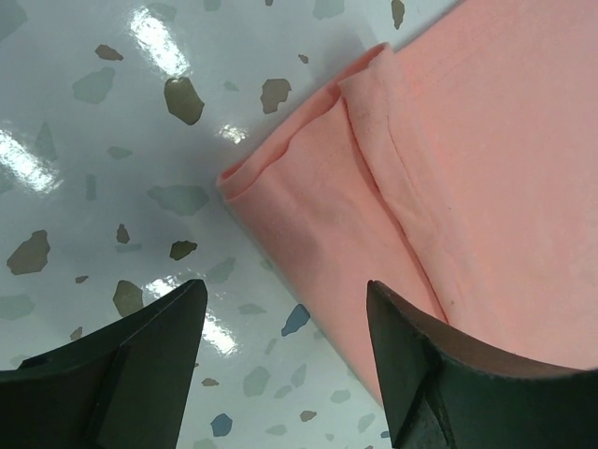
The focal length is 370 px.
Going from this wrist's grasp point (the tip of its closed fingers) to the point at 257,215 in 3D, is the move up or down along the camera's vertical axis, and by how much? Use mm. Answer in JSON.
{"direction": "up", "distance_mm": 30}

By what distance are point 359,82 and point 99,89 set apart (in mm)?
104

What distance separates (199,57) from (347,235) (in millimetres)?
109

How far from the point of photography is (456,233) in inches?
8.80

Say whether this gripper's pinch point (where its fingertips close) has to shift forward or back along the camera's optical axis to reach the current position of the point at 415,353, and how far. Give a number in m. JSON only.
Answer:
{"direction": "back", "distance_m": 0.061}

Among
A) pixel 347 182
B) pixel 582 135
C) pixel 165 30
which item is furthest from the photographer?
pixel 582 135

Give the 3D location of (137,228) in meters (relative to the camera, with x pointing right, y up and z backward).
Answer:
(-0.072, -0.001, -0.156)

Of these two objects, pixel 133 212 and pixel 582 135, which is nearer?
pixel 133 212

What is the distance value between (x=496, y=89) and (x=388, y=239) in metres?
0.104

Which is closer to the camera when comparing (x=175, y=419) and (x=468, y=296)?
(x=175, y=419)

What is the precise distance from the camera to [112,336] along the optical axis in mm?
88

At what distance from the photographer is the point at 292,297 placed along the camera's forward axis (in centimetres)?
19.5

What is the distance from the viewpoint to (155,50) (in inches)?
5.51

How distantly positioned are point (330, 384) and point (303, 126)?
0.505 feet

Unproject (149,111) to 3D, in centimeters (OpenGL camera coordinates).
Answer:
(-6.3, 4.6, -14.5)

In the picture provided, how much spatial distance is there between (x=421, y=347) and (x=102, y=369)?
0.068 meters

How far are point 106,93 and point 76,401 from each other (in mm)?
117

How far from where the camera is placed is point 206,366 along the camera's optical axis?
188 mm

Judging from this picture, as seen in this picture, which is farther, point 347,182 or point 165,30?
point 347,182

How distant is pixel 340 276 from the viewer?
202 mm

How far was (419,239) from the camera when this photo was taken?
21.4 centimetres

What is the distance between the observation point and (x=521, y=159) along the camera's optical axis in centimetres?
22.5

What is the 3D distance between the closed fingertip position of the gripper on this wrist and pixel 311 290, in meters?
0.051

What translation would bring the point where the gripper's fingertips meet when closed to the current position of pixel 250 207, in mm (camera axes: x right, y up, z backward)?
(-17, 34, -22)

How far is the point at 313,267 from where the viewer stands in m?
0.194

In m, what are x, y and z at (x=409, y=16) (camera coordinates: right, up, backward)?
(0.050, 0.101, -0.173)

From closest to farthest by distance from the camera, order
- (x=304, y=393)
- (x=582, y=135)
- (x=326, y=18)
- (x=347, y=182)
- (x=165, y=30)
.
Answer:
(x=165, y=30) → (x=326, y=18) → (x=347, y=182) → (x=304, y=393) → (x=582, y=135)
